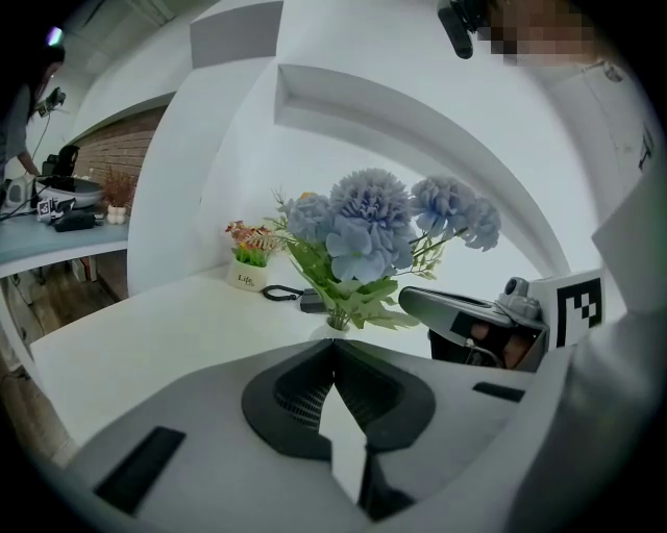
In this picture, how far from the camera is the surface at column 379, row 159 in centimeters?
48.1
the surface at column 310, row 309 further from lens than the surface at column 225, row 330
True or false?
True
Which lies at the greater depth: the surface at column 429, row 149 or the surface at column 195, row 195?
surface at column 429, row 149
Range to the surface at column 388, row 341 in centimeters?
43.2
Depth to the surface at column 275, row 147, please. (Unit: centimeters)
47.0
